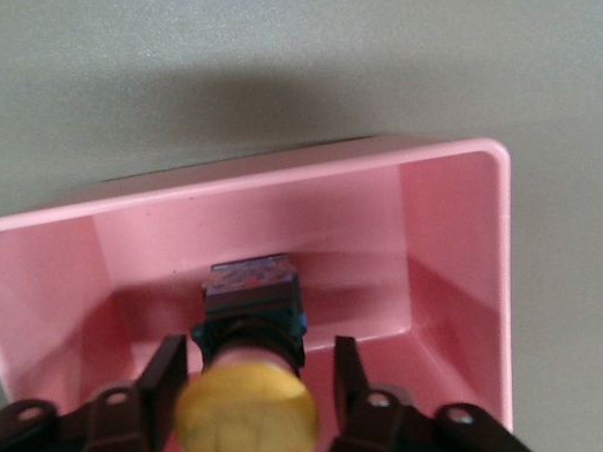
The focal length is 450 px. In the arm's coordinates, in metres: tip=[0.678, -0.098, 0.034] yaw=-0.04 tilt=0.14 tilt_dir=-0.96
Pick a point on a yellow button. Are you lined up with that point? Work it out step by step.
Yellow button: pixel (247, 415)
Going straight down, the gripper lands at: (260, 314)
Offset right in the picture ≈ -0.005 m
Offset up in the picture ≈ 0.019 m (as if seen from straight overhead; perspective puts the point's pixel below the landing spot)
Picture right, in the arm's axes = (cos(yaw), sin(yaw)) = (cos(-0.04), sin(-0.04)) = (0.999, -0.040)
Picture up, in the arm's axes = (-sin(yaw), cos(yaw)) = (0.040, 0.999)
Move = offset right × picture right + offset up × picture up = -0.005 × (0.999, -0.040) + 0.019 × (0.040, 0.999) = (-0.004, 0.019) m
New position = tip + move = (0.678, -0.098) + (-0.004, 0.019) = (0.674, -0.079) m
Length of the move = √((-0.004)² + 0.019²) = 0.019 m
Lined up (within 0.02 m)? 0.019 < 0.02, so yes
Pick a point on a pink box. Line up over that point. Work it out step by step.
Pink box: pixel (390, 225)
Going straight down, the gripper lands at: (260, 314)
Offset right in the picture ≈ 0.058 m
Offset up in the picture ≈ 0.039 m
Picture right, in the arm's axes = (cos(yaw), sin(yaw)) = (cos(-0.04), sin(-0.04)) = (0.999, -0.040)
Picture up, in the arm's axes = (-sin(yaw), cos(yaw)) = (0.040, 0.999)
Move = offset right × picture right + offset up × picture up = 0.058 × (0.999, -0.040) + 0.039 × (0.040, 0.999) = (0.060, 0.037) m
New position = tip + move = (0.678, -0.098) + (0.060, 0.037) = (0.738, -0.061) m
Length of the move = √(0.060² + 0.037²) = 0.070 m
Lined up already (within 0.02 m)? 0.070 ≥ 0.02, so no
